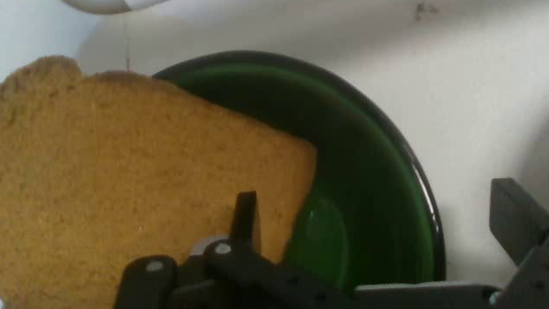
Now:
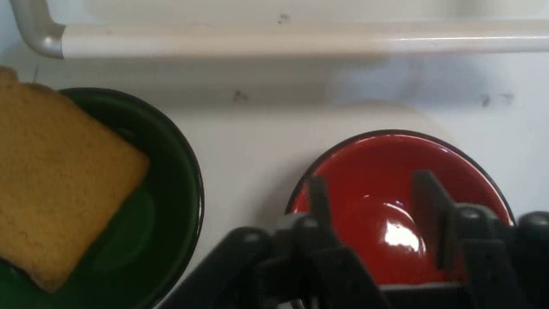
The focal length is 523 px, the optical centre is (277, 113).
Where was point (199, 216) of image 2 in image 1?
[437, 228]
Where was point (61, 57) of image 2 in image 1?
[124, 9]
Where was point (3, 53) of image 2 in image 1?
[79, 49]
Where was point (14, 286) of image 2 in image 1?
out of view
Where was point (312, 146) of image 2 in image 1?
out of view
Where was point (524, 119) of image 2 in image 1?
out of view
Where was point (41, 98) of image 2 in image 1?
[125, 93]
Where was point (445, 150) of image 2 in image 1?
out of view
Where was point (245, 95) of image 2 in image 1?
[434, 7]
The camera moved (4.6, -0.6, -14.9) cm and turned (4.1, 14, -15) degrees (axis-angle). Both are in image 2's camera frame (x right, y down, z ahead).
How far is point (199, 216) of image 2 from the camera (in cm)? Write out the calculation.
Match in image 1: (437, 228)
Lens distortion: small
With the camera's turn undone = (437, 228) rotated by (-4.1, -14, 15) degrees = (269, 284)
Parallax in x = 269 − 199 = 70 px
Pixels from centre = 269 − 277 = -8 px
Depth = (focal length × move right − pixels from centre × move ahead) / parallax = (523 × 4.6 − (-8) × (-14.9)) / 70 = (2405.8 − 119.2) / 70 = 2286.6 / 70 = 32.7 cm
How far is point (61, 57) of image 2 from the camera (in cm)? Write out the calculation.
Match in image 1: (124, 9)
Lens distortion: small
With the camera's turn undone = (124, 9) rotated by (-4.1, -14, 15) degrees = (8, -18)
Parallax in y = -18 − 57 = -75 px
Pixels from centre = -18 − 113 = -131 px
Depth = (focal length × move down − pixels from centre × move ahead) / parallax = (523 × (-0.6) − (-131) × (-14.9)) / (-75) = (-313.8 − 1951.9) / (-75) = -2265.7 / (-75) = 30.2 cm
